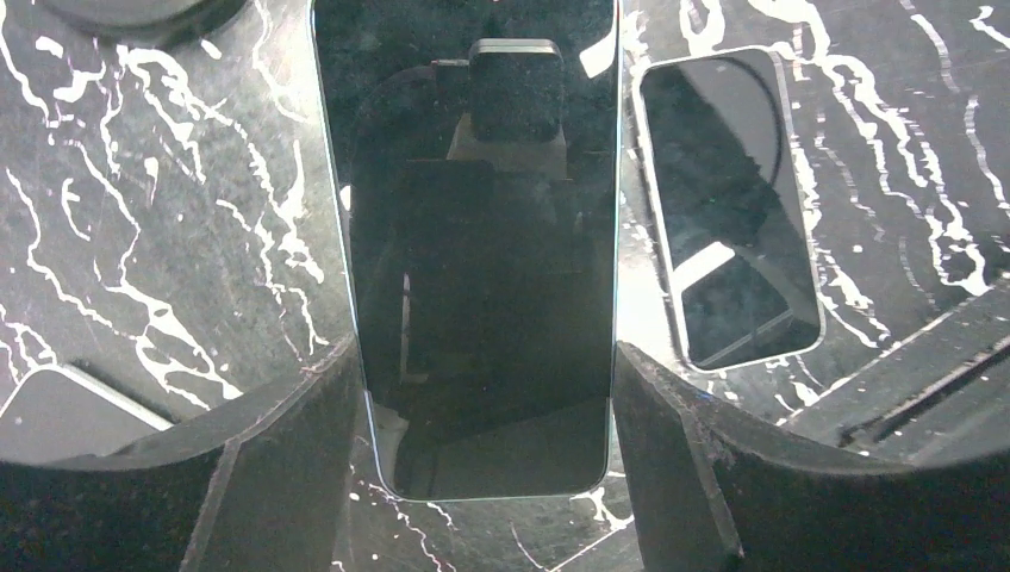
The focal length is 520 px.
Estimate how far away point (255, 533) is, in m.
0.079
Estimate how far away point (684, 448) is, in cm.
9.1
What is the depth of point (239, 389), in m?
0.235
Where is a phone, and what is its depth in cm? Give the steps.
Pixel: (474, 128)
Endpoints: (349, 251), (613, 243)
Size in the image = sqrt((613 - 349)^2 + (251 - 243)^2) = 264 px
Real size ≈ 7.0 cm
Depth = focal length * real size / size in the image = 520 * 7.0 / 264 = 13.8 cm
